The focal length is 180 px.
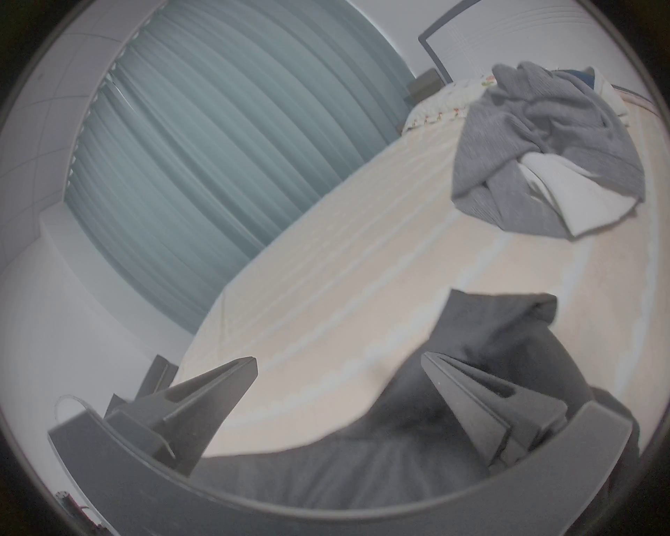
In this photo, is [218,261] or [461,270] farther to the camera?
[218,261]

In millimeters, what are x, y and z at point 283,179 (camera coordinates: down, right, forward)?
(-603, -344, 1132)

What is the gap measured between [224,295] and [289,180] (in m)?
0.84

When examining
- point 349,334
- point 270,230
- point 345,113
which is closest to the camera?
point 349,334

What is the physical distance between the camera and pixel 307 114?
3.073 ft

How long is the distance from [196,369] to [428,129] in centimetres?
126.4

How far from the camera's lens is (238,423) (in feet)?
0.64

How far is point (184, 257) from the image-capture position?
1.32 meters

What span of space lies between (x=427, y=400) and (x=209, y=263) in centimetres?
172.5

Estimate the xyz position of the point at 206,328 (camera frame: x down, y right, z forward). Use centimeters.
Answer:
(29.3, -62.7, 74.6)

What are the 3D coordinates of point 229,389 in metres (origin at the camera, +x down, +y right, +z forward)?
(0.054, -0.046, 0.064)

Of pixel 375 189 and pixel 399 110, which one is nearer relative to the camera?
pixel 375 189

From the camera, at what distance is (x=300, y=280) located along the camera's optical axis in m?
0.39

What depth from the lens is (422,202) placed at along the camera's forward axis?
0.910 feet

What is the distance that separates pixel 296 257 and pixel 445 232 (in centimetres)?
39.5

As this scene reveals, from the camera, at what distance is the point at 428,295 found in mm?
164

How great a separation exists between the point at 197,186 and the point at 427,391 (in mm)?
1583

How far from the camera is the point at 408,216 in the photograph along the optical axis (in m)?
0.28

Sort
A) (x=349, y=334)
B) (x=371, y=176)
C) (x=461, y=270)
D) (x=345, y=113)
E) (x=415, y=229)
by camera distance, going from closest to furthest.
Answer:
(x=461, y=270) → (x=349, y=334) → (x=415, y=229) → (x=371, y=176) → (x=345, y=113)

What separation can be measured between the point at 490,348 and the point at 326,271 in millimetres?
279

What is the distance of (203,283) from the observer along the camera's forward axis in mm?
1477

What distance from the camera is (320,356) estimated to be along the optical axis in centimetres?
20.2

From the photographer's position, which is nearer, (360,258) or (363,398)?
(363,398)
